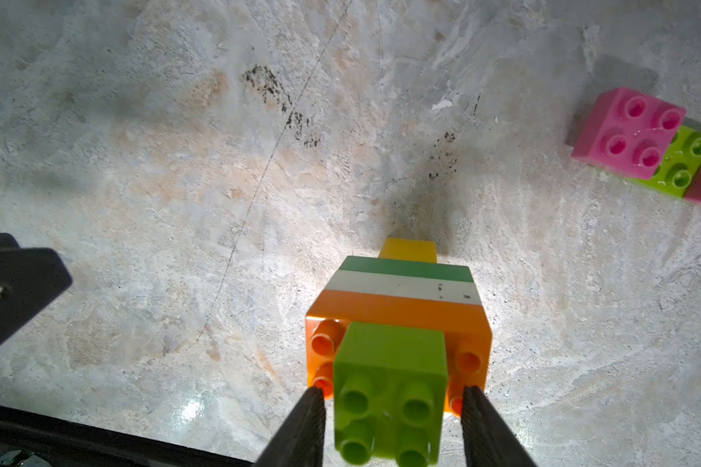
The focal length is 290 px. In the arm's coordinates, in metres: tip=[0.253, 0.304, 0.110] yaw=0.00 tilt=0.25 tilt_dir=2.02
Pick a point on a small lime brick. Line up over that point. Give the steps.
Small lime brick: pixel (388, 380)
Going straight down, the gripper lands at: (391, 403)
Error right in the image ≈ 0.000 m
Error up in the image ≈ 0.017 m
Image right, in the arm's axes = (cos(yaw), sin(yaw)) = (cos(0.00), sin(0.00)) = (1.000, 0.000)
Image up, in the arm's axes = (-sin(yaw), cos(yaw)) = (0.000, 1.000)
Move = error right · image right + error up · image up = 0.000 · (1.000, 0.000) + 0.017 · (0.000, 1.000) = (0.000, 0.017) m
New position = tip + move = (0.253, 0.304) + (0.000, 0.017) = (0.253, 0.321) m
Length of the move = √(0.000² + 0.017²) = 0.017 m
Lined up before the move (within 0.02 m)? 0.017 < 0.02, so yes
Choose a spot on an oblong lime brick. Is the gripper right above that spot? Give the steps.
Oblong lime brick: pixel (684, 158)
Going straight down, the gripper lands at: (391, 403)
Error right in the image ≈ 0.146 m
Error up in the image ≈ 0.072 m
Image right, in the arm's axes = (cos(yaw), sin(yaw)) = (cos(0.00), sin(0.00)) = (1.000, 0.000)
Image up, in the arm's axes = (-sin(yaw), cos(yaw)) = (0.000, 1.000)
Move = error right · image right + error up · image up = 0.146 · (1.000, 0.000) + 0.072 · (0.000, 1.000) = (0.146, 0.072) m
New position = tip + move = (0.253, 0.304) + (0.146, 0.072) = (0.399, 0.376) m
Length of the move = √(0.146² + 0.072²) = 0.163 m
Lined up (within 0.02 m)? 0.163 ≥ 0.02, so no
